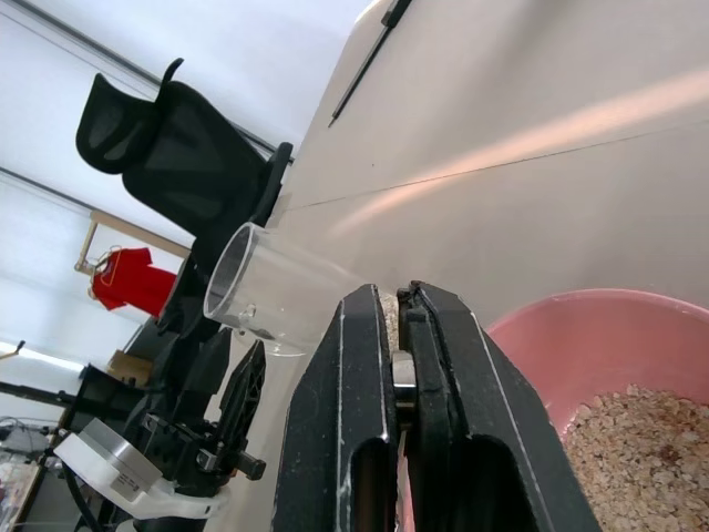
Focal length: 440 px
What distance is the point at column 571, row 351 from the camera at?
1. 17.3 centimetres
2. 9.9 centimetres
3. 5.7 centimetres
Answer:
1
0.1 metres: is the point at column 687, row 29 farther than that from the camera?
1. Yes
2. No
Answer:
1
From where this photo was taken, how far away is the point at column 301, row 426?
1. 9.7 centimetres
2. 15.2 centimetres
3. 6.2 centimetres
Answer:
3
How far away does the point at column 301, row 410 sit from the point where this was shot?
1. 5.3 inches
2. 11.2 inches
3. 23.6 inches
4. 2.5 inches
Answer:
4
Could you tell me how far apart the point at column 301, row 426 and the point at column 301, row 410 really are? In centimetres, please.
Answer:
0.3 centimetres.
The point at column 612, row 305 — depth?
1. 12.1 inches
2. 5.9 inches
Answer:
2
